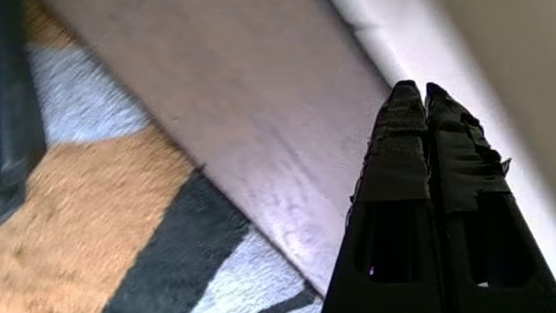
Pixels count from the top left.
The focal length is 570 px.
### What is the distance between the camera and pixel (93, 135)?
61.8cm.

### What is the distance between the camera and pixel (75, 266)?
68.2cm.

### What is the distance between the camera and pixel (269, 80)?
59.2cm.

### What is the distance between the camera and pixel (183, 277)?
68.4cm.

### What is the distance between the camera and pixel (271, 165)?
62.9cm.

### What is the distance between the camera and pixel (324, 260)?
67.5cm.

